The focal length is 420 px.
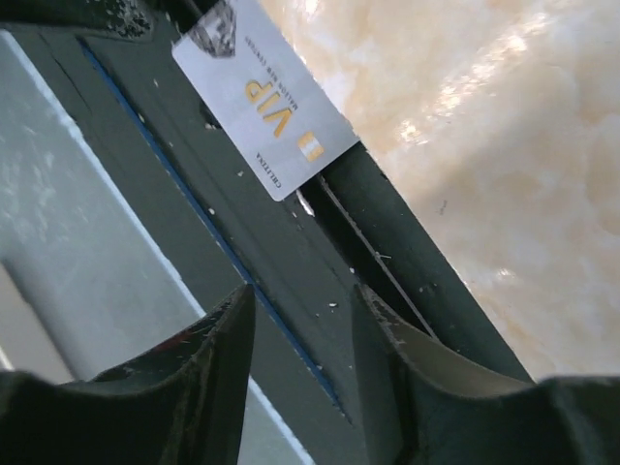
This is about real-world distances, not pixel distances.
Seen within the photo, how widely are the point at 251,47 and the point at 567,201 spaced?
0.447ft

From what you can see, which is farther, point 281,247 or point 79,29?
point 281,247

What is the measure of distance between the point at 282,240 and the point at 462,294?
8.5cm

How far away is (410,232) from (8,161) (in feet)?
1.146

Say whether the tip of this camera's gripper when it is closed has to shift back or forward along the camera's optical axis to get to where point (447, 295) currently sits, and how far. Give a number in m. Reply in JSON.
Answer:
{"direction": "forward", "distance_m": 0.023}

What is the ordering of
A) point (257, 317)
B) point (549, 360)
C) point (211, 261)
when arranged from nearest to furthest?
point (257, 317), point (549, 360), point (211, 261)

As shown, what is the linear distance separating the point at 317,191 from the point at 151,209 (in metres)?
0.116

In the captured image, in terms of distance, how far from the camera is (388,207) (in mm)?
169

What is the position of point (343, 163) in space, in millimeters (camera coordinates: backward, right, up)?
(-175, 14, 29)

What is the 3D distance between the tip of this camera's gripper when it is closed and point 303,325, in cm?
7.3

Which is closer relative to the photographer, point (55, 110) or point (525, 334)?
point (525, 334)

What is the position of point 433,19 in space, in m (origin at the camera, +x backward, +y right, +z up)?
(-0.129, 0.038, 0.066)

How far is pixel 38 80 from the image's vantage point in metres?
0.273

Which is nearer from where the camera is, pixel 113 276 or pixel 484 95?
pixel 484 95

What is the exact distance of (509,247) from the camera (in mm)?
142

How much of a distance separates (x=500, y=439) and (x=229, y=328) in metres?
0.079

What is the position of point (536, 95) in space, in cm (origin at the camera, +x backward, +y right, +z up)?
(-12.0, 6.6, 4.0)

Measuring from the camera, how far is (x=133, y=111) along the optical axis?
0.229m

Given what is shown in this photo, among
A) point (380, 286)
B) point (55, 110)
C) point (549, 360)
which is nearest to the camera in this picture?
point (549, 360)

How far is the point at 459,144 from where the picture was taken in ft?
0.453

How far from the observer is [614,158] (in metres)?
0.115

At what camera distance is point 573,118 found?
11.7cm

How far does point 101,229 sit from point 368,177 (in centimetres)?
21.5

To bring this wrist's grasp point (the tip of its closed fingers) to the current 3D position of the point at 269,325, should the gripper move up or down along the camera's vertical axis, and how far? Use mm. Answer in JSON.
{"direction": "down", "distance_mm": 28}

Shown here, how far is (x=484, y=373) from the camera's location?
0.244 ft

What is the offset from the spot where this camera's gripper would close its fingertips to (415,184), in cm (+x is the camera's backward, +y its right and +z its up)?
(-0.4, 4.1, 3.9)

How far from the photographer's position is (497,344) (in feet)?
0.555
